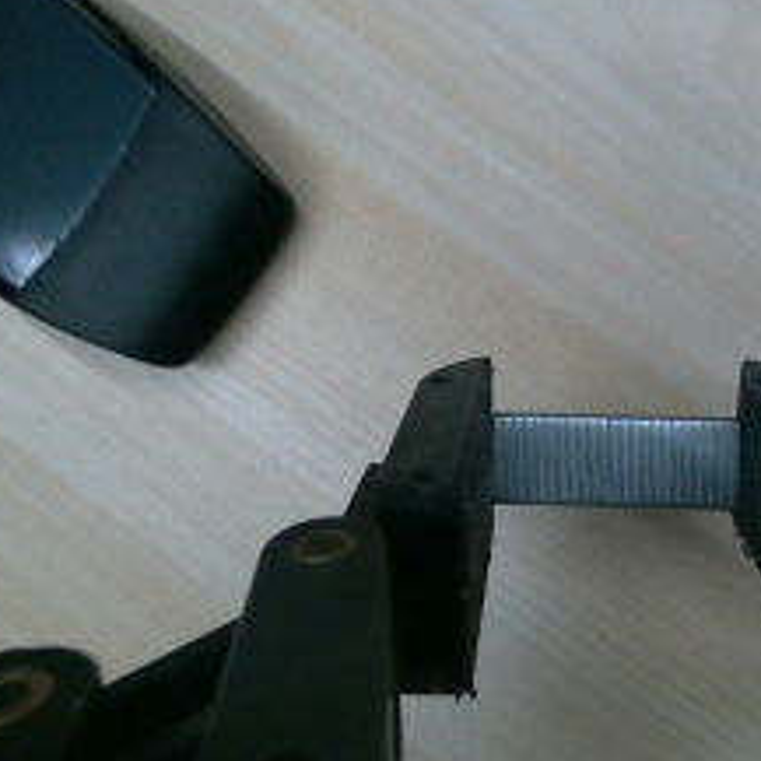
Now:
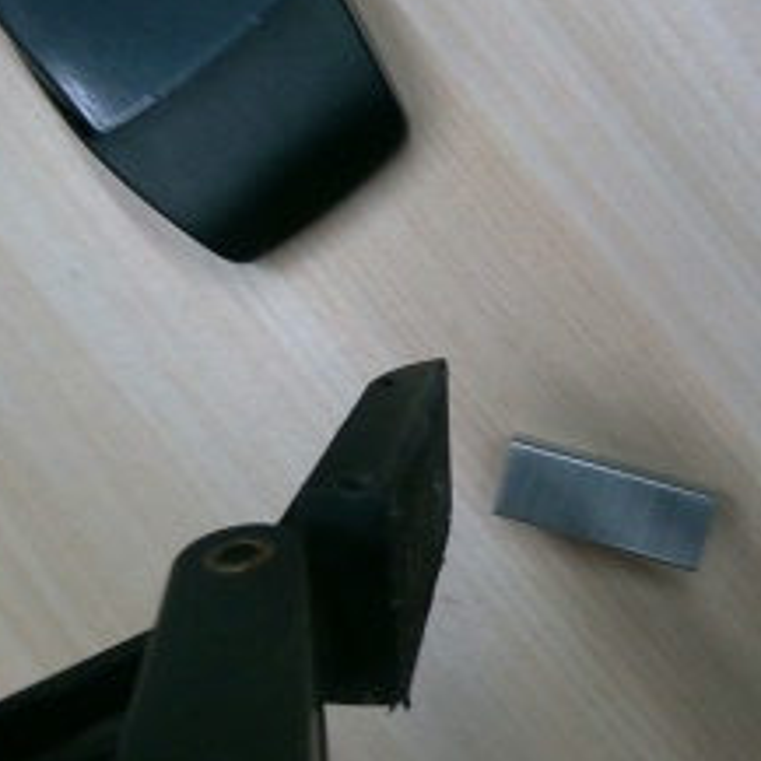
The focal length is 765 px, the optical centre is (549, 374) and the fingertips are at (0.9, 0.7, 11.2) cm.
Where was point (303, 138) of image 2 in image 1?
[199, 240]
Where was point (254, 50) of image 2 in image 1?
[132, 176]
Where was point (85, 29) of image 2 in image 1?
out of view
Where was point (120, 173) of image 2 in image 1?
[46, 317]
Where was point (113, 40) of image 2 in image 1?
[8, 202]
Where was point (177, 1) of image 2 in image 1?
[53, 153]
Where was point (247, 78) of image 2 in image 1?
[133, 202]
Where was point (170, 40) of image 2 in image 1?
[56, 188]
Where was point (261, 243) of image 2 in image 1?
[192, 343]
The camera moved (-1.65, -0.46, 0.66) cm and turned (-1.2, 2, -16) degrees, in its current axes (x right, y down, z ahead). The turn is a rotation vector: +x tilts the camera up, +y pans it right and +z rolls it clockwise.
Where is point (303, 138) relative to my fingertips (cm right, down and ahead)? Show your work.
Same point in image 1: (199, 240)
Lens distortion: small
With the camera's turn undone = (199, 240) rotated by (1.2, -2, 16) degrees = (219, 124)
Shift in x = 219 - 303 = -84 px
Pixels from centre = 219 - 549 = -330 px
Depth = (focal length · move right - pixels from centre · move ahead) / shift = (765 · (-1.65) - (-330) · 0.66) / (-84) = (-1262.25 - (-217.8)) / (-84) = -1044.45 / (-84) = 12.4 cm
Right of the camera = (x - centre x) · depth / focal length = (303 - 549) · 12.4 / 765 = -4.0 cm
Down from the camera = (y - centre y) · depth / focal length = (138 - 374) · 12.4 / 765 = -3.8 cm
From the fingertips = (right, down, depth) - fingertips = (-4.0, -3.8, 12.4) - (0.9, 0.7, 11.2) = (-4.9, -4.5, 1.2) cm
Between the fingers? no
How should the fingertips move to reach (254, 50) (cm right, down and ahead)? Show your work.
Same point in image 1: (132, 176)
Lens distortion: small
With the camera's turn undone = (132, 176) rotated by (1.2, -2, 16) degrees = (169, 41)
Shift in x = 169 - 254 = -85 px
Pixels from centre = 169 - 549 = -380 px
Depth = (focal length · move right - pixels from centre · move ahead) / shift = (765 · (-1.65) - (-380) · 0.66) / (-85) = (-1262.25 - (-250.8)) / (-85) = -1011.45 / (-85) = 11.9 cm
Right of the camera = (x - centre x) · depth / focal length = (254 - 549) · 11.9 / 765 = -4.6 cm
Down from the camera = (y - centre y) · depth / focal length = (50 - 374) · 11.9 / 765 = -5.0 cm
From the fingertips = (right, down, depth) - fingertips = (-4.6, -5.0, 11.9) - (0.9, 0.7, 11.2) = (-5.5, -5.7, 0.7) cm
Between the fingers? no
